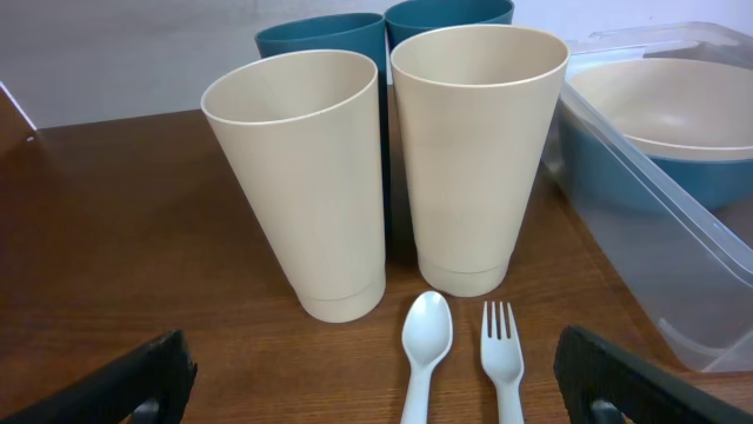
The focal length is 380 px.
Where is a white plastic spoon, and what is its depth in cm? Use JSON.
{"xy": [427, 329], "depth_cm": 25.7}
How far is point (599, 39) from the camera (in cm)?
39.1
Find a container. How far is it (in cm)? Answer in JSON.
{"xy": [675, 246], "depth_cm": 20.7}
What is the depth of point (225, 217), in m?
0.388
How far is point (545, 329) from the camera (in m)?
0.257
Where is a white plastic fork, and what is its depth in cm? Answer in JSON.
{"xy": [500, 345], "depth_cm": 24.6}
